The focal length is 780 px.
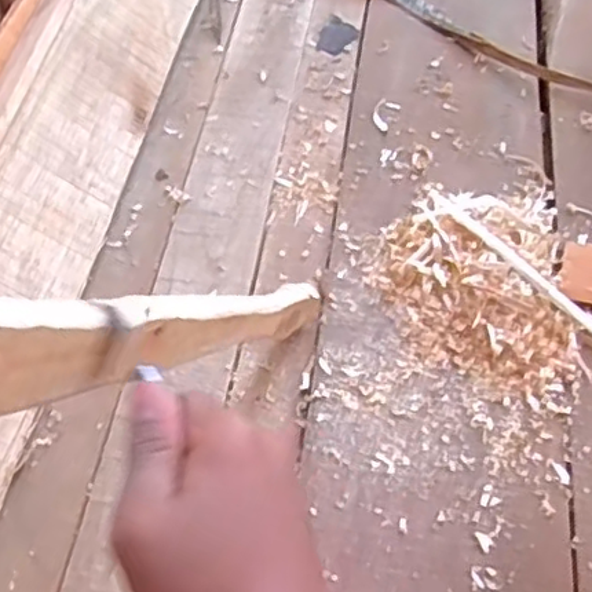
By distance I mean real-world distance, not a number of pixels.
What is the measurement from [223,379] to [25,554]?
196 millimetres

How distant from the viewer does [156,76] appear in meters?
0.82

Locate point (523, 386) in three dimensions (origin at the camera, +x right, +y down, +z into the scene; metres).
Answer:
(0.180, 0.071, 0.620)

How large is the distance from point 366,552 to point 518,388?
17.8 cm

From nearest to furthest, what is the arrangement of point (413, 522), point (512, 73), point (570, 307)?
point (413, 522) → point (570, 307) → point (512, 73)

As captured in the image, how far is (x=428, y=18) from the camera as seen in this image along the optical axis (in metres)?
0.90

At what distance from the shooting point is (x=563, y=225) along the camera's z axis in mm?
711

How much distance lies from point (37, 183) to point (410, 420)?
14.93 inches

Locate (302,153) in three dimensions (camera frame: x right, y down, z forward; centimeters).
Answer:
(0.6, -14.4, 78.9)

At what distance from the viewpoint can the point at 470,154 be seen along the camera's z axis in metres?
0.77

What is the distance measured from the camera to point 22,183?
0.68 metres

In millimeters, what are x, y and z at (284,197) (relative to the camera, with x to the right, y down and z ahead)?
(-11, -95, 756)

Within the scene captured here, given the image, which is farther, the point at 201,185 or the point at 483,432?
the point at 201,185

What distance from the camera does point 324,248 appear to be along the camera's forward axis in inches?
28.19

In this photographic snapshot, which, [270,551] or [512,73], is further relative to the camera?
[512,73]

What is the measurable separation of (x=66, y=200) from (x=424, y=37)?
440 mm

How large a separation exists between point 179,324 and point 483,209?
39.1 centimetres

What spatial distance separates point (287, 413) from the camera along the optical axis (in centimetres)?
62.2

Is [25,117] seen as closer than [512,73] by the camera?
Yes

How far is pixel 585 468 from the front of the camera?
58.5 cm

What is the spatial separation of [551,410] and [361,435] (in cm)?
14.9

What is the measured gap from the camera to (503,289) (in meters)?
0.65

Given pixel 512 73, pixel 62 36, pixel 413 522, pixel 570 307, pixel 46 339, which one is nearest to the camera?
pixel 46 339
